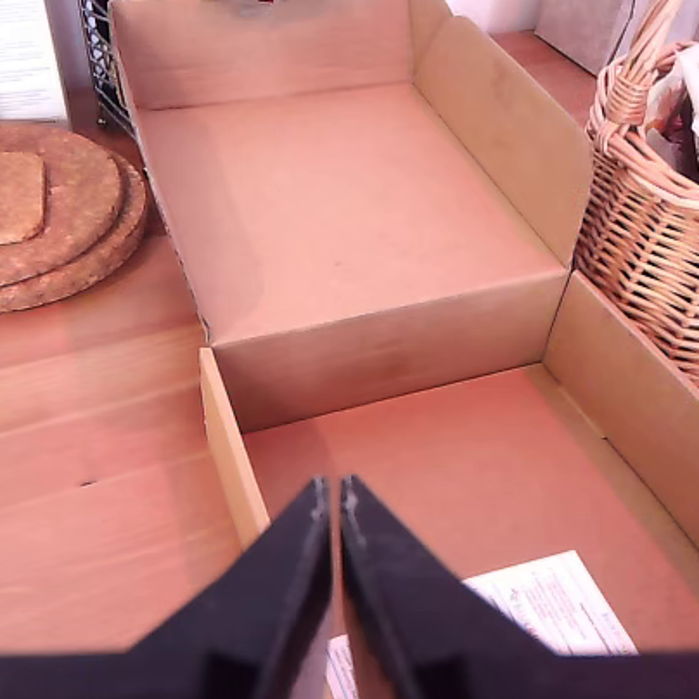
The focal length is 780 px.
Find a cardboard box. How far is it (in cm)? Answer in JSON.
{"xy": [371, 184], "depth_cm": 45.0}
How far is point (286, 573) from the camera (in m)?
0.096
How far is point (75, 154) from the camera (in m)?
0.547
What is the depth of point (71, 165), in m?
0.537
